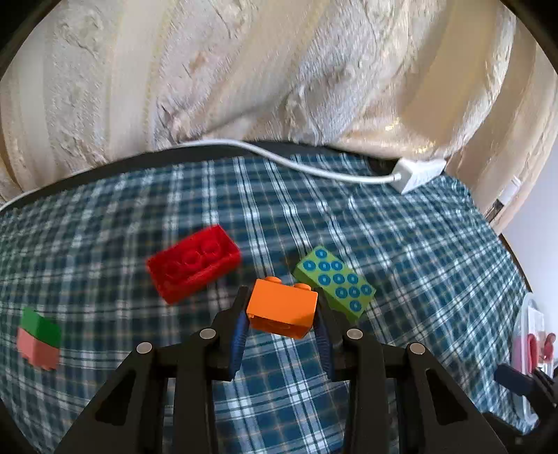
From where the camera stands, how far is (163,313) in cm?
12.9

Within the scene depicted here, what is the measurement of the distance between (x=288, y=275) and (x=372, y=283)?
0.242ft

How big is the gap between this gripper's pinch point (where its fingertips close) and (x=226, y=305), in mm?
41

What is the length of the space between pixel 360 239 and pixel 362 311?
8.2 cm

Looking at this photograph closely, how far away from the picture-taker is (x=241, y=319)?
8.8 centimetres

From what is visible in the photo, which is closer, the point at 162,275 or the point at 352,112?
the point at 162,275

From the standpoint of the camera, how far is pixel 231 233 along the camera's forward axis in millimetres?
182

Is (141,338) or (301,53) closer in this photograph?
(141,338)

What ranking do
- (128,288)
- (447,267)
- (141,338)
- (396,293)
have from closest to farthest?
(141,338) → (128,288) → (396,293) → (447,267)

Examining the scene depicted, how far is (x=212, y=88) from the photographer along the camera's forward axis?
0.642 ft

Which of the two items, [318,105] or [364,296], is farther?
[318,105]

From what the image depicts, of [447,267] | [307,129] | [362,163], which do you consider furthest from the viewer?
[362,163]

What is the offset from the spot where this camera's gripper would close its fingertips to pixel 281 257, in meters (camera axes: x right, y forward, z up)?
(0.002, 0.044, 0.018)

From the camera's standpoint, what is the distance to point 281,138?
0.891 feet

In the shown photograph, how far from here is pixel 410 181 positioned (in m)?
0.248

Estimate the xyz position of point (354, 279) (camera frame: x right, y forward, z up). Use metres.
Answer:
(0.056, 0.153, -0.032)

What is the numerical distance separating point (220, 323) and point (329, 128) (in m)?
0.248

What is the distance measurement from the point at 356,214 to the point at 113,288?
0.244 metres

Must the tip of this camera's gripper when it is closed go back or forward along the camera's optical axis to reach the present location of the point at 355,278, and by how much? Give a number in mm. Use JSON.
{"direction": "forward", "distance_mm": 23}

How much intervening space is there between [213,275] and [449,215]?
34.0cm

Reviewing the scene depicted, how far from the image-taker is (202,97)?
20.2 cm

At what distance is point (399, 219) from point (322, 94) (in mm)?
169

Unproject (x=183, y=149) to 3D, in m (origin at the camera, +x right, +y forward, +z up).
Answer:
(-0.128, 0.251, 0.116)

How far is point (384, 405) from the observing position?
40 mm

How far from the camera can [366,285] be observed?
0.150 metres

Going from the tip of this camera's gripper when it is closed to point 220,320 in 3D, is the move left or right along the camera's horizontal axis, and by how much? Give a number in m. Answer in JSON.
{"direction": "left", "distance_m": 0.025}

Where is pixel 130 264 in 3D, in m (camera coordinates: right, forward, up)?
(-0.123, 0.145, -0.023)
